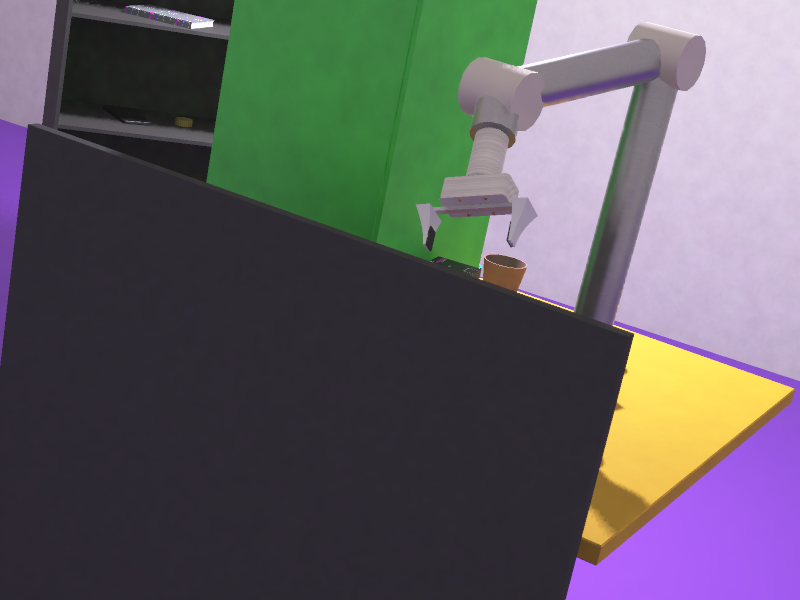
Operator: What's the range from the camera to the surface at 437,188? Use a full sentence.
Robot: From the viewpoint of this photo, the surface at 437,188 is 2.10 metres away.
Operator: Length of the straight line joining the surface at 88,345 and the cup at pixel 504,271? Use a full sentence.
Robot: The estimated distance from the cup at pixel 504,271 to the surface at 88,345 is 0.95 metres.
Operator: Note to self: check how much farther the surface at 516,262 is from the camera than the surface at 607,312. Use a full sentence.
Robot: In this image, the surface at 516,262 is behind the surface at 607,312 by roughly 0.74 metres.
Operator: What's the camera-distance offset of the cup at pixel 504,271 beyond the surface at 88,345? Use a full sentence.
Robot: In this image, the cup at pixel 504,271 is behind the surface at 88,345 by roughly 0.68 metres.
